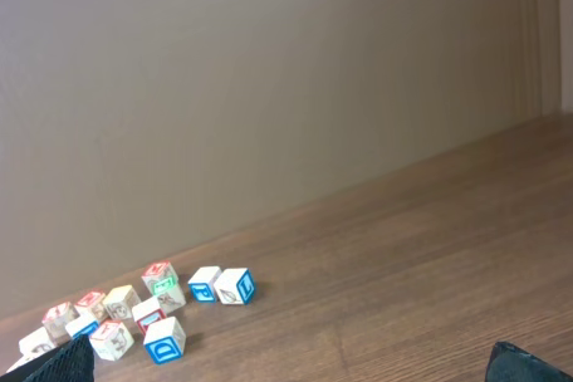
1. Which vertical edge of the picture, left or right, is furthest from the red-faced cube @ column 147, row 312?
right
2. With the camera's rightward direction counted as positive, is the sideways correction the gripper needs to line up with the blue-sided cube @ column 202, row 280 negative or positive?
negative
3. To drag the red-faced cube @ column 147, row 312 toward the middle of the image, which side of it do you hold, right or left?
right
